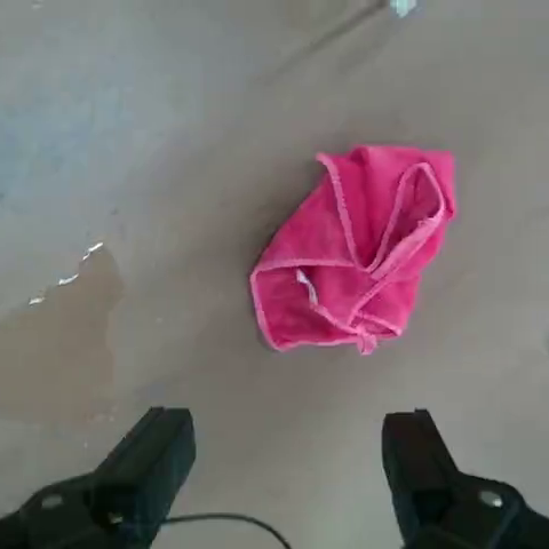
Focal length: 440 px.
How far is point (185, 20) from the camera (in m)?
0.274
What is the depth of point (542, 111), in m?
0.359
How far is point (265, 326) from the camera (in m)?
0.351
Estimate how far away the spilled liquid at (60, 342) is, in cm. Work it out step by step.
Actual size ≈ 10.3 cm
Opposite edges: (29, 302), (113, 410)
Apparent size = √((113 - 29)² + (410 - 302)²) = 137 px
Distance = focal length · actual size / apparent size = 440 · 10.3 / 137 = 33.1 cm
